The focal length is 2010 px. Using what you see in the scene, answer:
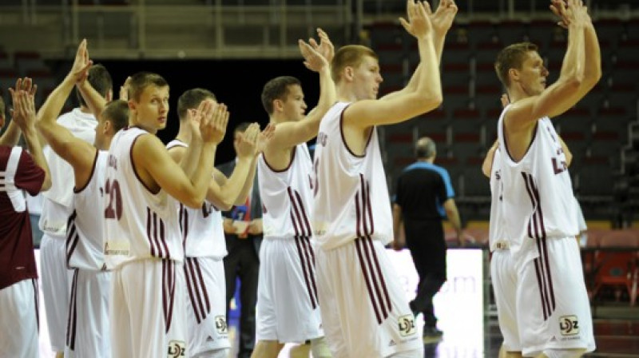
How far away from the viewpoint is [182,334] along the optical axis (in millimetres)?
10864

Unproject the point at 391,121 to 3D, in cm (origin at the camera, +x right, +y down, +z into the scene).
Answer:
(39, -31, 1097)

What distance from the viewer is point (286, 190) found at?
591 inches

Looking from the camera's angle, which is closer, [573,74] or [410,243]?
[573,74]

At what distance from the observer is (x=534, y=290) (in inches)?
484

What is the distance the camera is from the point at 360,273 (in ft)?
36.9

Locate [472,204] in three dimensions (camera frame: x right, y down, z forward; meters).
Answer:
(2.73, 0.46, 35.99)

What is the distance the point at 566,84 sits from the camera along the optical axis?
12041mm

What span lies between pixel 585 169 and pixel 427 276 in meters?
13.1

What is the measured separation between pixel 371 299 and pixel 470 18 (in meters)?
27.6

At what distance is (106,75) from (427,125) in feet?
76.3

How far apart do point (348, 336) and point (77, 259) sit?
295 centimetres

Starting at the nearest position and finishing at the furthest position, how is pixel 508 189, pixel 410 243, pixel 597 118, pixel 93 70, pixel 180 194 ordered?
pixel 180 194 < pixel 508 189 < pixel 93 70 < pixel 410 243 < pixel 597 118

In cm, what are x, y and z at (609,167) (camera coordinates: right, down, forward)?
(516, -21, 3582)

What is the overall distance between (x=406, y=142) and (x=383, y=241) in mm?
26253

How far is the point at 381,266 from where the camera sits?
11.2m

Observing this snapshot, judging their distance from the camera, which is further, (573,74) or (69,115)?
(69,115)

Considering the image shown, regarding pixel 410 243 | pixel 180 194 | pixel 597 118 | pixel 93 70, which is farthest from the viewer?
pixel 597 118

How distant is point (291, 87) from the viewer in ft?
49.1

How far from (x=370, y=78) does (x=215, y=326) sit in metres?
2.26

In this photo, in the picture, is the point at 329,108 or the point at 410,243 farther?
the point at 410,243

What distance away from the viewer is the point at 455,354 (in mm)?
19869

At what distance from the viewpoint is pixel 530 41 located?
1492 inches
